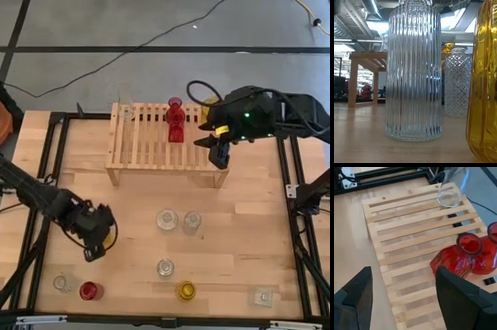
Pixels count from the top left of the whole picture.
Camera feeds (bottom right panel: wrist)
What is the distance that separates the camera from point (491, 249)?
0.30 metres

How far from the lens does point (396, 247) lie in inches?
13.99

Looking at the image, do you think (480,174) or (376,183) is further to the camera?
(480,174)

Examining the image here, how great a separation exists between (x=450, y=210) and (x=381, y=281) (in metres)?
0.27

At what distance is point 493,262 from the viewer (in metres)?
0.32

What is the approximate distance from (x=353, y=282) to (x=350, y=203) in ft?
1.93

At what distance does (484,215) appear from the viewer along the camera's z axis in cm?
177.4

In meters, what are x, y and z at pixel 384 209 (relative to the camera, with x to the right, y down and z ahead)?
(-0.073, -0.091, 0.396)

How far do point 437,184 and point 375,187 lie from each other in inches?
11.61

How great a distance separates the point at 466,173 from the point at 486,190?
1769 millimetres

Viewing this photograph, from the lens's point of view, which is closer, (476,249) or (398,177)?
(476,249)

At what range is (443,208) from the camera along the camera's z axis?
1.381 ft

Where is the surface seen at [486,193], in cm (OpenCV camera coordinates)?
(72.8, -57.2, 191.6)

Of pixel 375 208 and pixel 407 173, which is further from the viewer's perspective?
pixel 407 173

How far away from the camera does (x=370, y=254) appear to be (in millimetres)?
519

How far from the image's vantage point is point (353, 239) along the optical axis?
53.5cm

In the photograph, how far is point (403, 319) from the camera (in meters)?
0.29

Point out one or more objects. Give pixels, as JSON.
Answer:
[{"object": "clear vase", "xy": [450, 192]}]
